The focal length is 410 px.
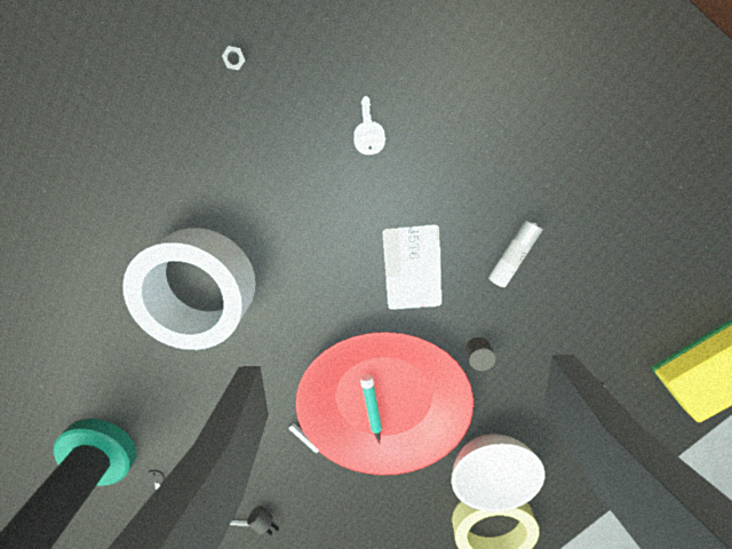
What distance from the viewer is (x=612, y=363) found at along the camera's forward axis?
1.479 ft

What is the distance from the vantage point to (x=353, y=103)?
1.168ft

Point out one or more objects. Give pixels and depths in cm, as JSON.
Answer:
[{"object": "marker", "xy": [372, 406], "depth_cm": 45.6}, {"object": "key", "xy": [368, 133], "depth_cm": 36.2}, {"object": "card", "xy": [412, 267], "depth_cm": 41.2}, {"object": "plate", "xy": [405, 402], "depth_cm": 47.2}, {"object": "cylinder", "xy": [480, 353], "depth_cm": 42.2}, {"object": "battery", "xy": [515, 253], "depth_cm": 38.7}]

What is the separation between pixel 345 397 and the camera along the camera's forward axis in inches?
18.55

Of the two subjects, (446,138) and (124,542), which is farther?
(446,138)

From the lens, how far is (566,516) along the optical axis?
542 mm

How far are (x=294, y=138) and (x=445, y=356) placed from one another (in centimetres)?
25.8

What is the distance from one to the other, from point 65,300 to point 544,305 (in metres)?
0.502

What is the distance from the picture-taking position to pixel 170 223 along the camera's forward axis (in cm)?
40.1

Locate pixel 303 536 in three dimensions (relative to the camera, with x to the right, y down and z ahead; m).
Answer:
(-0.086, 0.362, 0.569)

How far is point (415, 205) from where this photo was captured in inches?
15.31

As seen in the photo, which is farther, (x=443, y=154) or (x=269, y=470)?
(x=269, y=470)

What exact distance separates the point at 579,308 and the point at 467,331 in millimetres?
116

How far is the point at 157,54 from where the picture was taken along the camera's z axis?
34.5 cm

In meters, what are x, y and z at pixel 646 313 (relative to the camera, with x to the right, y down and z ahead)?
(0.291, 0.041, 0.427)

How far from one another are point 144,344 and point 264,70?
314 millimetres

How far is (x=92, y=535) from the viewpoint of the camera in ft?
1.894

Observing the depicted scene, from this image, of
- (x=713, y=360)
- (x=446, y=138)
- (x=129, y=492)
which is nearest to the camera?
(x=446, y=138)
